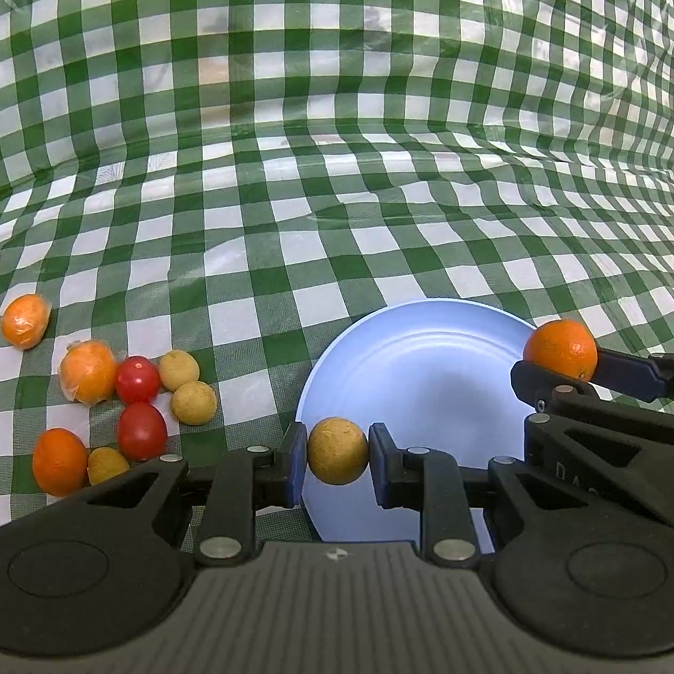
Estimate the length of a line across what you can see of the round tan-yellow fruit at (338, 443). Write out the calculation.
True span ≈ 2.5 cm
Endpoints: (338, 417), (338, 485)
Span in pixels = 485 − 417 = 68 px
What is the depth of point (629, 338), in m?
0.291
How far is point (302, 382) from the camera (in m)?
0.236
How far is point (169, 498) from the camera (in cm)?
7.4
